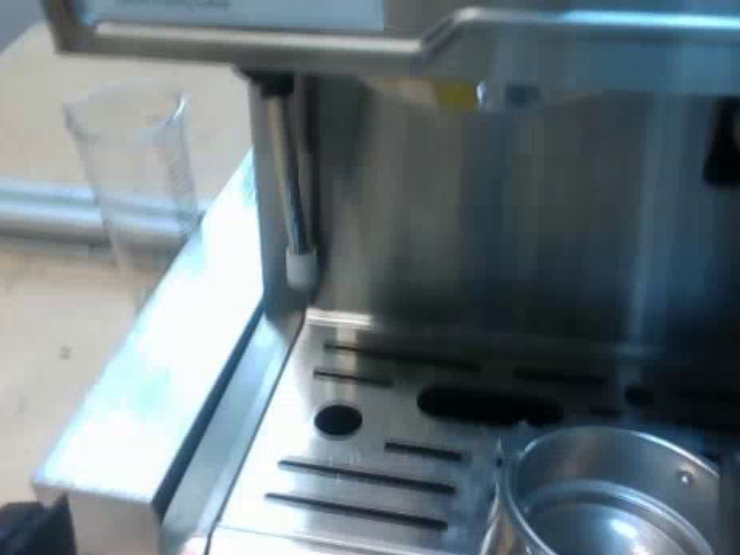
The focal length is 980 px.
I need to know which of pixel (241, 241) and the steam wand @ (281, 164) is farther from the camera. Pixel (241, 241) sits farther back.
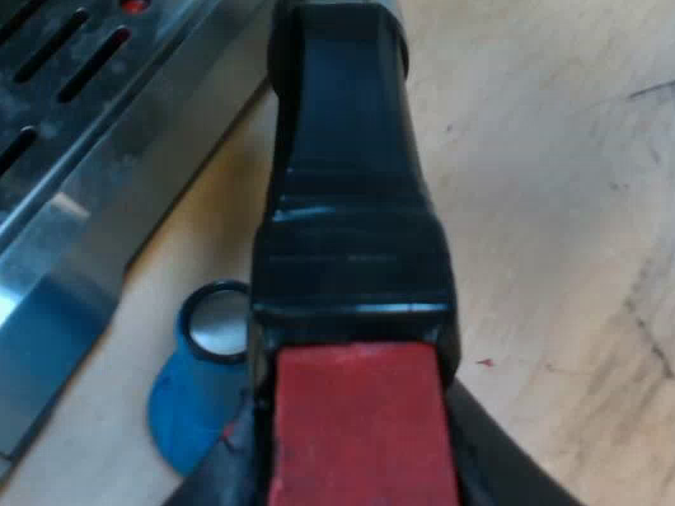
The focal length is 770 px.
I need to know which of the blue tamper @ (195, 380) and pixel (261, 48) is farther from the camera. Pixel (261, 48) sits farther back.
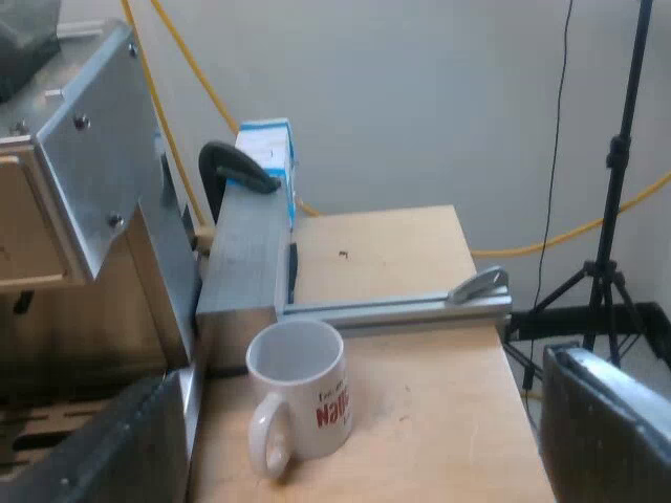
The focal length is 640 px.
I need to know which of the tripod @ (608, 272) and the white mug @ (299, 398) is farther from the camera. The tripod sits farther back.
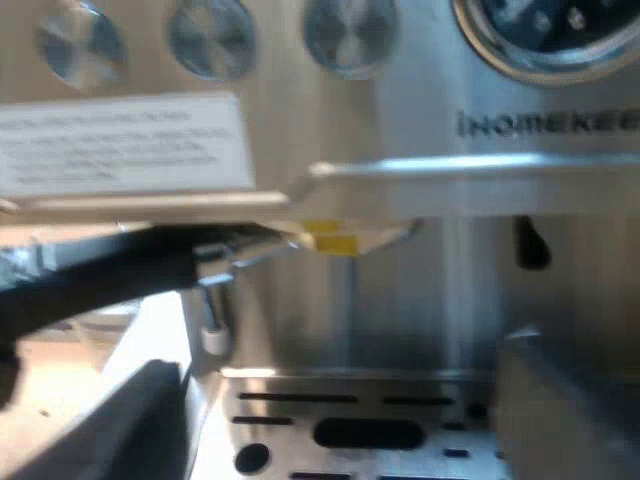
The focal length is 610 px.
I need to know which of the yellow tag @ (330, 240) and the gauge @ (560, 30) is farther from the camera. The yellow tag sits farther back.
